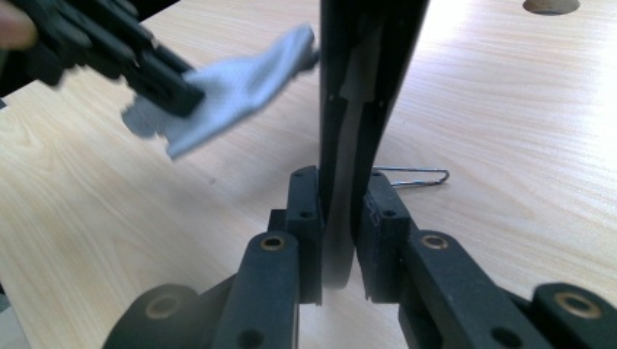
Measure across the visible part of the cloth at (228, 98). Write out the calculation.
True size ≈ 3.7 cm
Edge pixels: (212, 65), (239, 120)
Size in pixels = √((239 - 212)² + (120 - 65)²) = 61 px
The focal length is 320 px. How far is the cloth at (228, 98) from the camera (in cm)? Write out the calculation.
Depth = focal length · true size / size in pixels = 320 · 3.7 / 61 = 19.4 cm
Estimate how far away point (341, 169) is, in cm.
7.7
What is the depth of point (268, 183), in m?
0.242
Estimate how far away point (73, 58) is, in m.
0.159
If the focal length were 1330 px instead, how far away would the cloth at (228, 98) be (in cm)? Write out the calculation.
Depth = focal length · true size / size in pixels = 1330 · 3.7 / 61 = 80.7 cm
